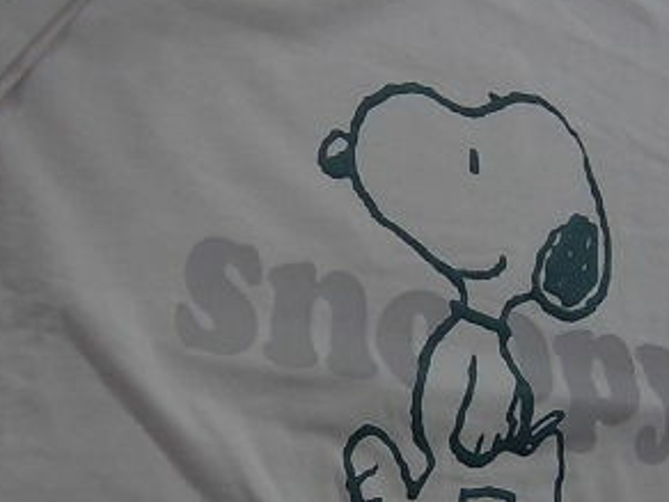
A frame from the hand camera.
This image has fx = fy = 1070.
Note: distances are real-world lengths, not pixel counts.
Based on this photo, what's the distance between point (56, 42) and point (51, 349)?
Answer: around 3.4in
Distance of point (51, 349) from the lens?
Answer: around 11.1in
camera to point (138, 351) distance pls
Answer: around 11.6in
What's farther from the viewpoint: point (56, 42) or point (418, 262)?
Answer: point (418, 262)
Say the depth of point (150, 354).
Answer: around 11.7in
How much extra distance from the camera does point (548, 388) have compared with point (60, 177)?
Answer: around 2.8in
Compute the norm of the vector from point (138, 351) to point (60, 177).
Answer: around 2.1in
